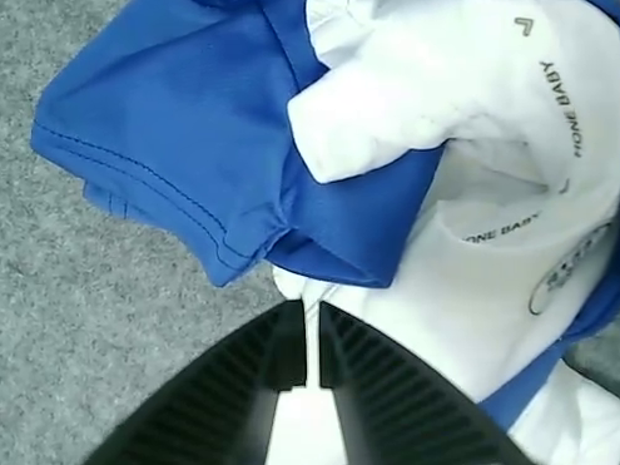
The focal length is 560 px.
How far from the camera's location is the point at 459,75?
0.15 metres

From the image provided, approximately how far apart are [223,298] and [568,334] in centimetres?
13.8

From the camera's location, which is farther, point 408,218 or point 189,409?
point 408,218

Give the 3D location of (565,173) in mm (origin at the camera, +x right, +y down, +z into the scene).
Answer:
(70, -16, 153)

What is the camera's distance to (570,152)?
14.8 centimetres

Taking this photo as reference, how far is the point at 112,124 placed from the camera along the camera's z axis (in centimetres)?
21.4

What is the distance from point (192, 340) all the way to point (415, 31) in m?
0.17

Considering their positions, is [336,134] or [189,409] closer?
[189,409]

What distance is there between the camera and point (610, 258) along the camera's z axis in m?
0.16

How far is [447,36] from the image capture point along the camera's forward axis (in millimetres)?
141

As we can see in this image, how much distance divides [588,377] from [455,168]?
104 mm

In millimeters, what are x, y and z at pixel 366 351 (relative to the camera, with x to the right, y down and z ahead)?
(11, 23, 110)

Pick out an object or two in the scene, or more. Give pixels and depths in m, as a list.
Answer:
- grey table cover (28, 345): 0.265 m

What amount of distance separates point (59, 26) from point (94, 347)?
141 millimetres

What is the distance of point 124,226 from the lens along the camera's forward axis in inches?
9.88

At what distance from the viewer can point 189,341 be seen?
250 millimetres

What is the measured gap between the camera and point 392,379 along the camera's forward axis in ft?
0.33

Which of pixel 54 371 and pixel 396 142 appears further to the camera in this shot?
pixel 54 371
